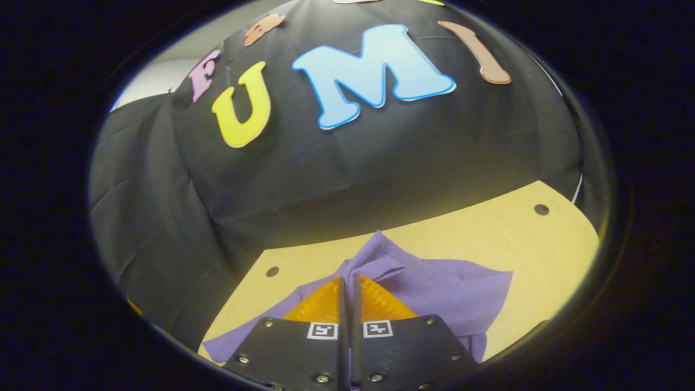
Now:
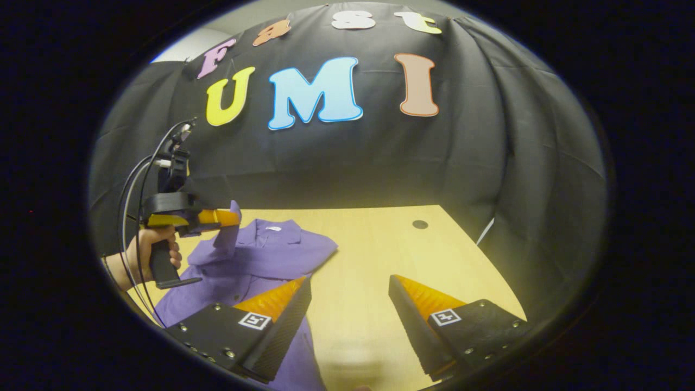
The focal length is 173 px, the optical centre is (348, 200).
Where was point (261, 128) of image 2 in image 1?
[309, 131]
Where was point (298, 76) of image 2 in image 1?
[335, 52]
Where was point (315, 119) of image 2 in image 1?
[391, 99]
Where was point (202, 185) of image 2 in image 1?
[249, 225]
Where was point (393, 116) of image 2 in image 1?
[479, 85]
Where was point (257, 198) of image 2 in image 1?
[330, 227]
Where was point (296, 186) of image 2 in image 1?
[391, 199]
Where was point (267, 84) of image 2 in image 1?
[293, 74]
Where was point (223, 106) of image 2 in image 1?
[242, 119]
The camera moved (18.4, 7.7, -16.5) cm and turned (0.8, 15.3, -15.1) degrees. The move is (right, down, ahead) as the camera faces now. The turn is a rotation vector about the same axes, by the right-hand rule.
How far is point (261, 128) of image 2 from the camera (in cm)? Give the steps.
In image 1: (309, 131)
Lens distortion: too large to triangulate
Estimated depth ≈ 55.0 cm
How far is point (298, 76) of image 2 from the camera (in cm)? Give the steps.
In image 1: (335, 52)
Lens distortion: too large to triangulate
Estimated depth ≈ 45.7 cm
